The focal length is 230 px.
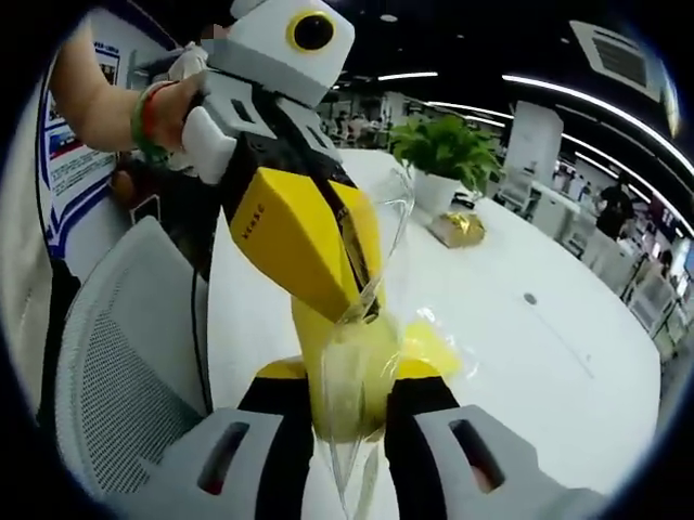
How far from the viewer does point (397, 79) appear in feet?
13.83

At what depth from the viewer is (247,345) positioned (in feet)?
0.90

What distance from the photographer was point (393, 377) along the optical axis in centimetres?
7.5

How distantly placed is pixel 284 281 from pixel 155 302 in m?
0.28

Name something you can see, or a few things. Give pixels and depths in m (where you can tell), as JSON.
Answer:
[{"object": "gold-wrapped packet", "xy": [458, 228], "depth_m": 0.518}, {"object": "clear plastic bag", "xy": [393, 233]}, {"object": "potted plant", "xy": [445, 146], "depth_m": 0.554}, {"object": "grey mesh chair", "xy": [108, 368]}, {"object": "table", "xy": [543, 358]}, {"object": "pale yellow silicone block", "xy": [352, 375], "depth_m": 0.070}]

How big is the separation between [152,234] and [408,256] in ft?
1.60

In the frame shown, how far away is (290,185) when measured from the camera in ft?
0.20

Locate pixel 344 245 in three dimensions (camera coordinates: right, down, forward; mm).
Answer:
(-1, -3, 67)

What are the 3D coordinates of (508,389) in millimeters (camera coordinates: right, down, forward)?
(228, 189, 227)

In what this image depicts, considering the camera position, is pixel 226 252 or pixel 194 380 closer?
pixel 194 380

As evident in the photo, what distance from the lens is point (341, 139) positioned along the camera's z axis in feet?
16.29

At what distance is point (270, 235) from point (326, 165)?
0.140ft

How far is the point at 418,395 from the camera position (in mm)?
68

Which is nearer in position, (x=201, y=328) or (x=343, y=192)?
(x=343, y=192)

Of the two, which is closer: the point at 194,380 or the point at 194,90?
the point at 194,90

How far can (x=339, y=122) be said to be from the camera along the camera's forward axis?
4.87 meters

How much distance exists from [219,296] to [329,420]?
34.0 cm

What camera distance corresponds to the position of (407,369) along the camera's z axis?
82 millimetres
